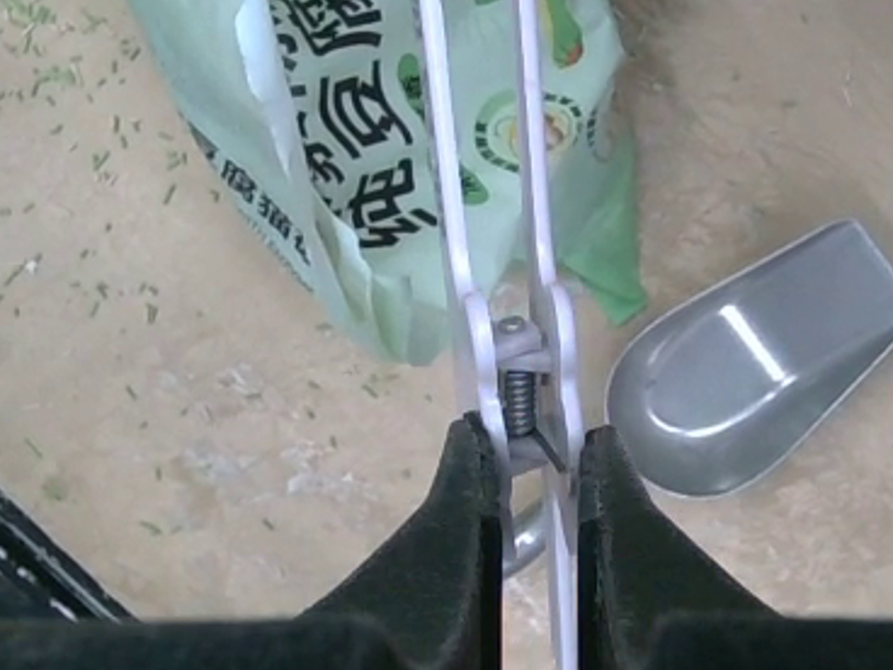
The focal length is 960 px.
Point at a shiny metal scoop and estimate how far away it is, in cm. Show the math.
Position in the image: (717, 392)
Edges: (713, 288), (809, 434)
Apparent size = sqrt((809 - 713)^2 + (434 - 288)^2) = 175 px
True size ≈ 7.5 cm
Distance = focal length * true size / apparent size = 960 * 7.5 / 175 = 41.1 cm
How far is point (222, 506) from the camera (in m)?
0.462
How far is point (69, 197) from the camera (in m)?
0.439
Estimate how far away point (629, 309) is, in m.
0.430
